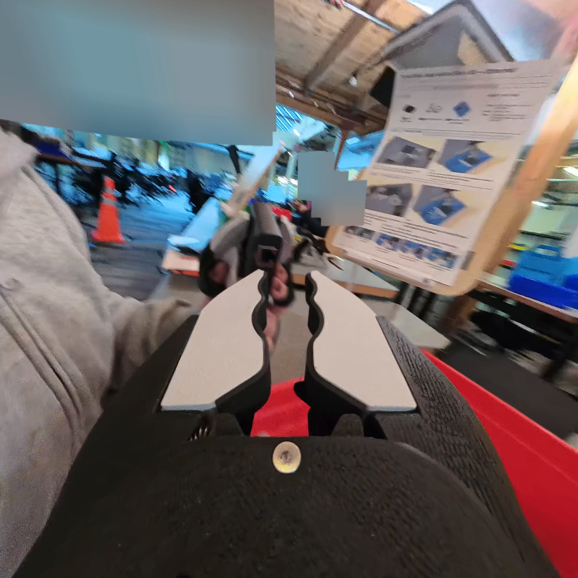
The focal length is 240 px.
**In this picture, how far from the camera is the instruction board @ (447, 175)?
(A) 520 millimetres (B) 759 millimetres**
A

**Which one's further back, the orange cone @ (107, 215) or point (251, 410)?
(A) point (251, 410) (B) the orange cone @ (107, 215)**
B

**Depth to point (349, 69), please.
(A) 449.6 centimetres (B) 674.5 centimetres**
A

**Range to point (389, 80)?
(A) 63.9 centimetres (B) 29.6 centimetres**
A

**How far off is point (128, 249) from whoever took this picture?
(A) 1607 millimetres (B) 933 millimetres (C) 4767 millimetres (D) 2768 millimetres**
D

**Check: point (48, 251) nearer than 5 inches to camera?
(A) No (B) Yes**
A

